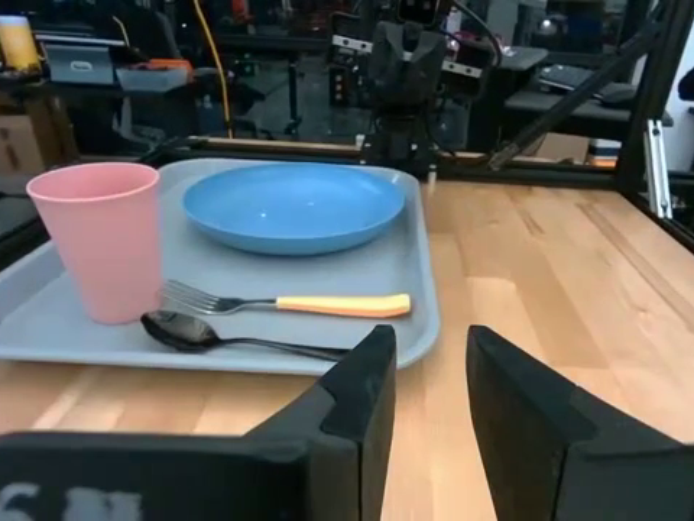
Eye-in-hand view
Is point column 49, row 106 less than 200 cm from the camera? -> No.
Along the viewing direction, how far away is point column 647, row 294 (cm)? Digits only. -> 41.6
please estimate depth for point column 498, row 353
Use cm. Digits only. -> 8.4
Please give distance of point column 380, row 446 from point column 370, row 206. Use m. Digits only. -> 0.496
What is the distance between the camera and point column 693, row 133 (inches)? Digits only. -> 68.2
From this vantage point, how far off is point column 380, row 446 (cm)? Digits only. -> 6.8
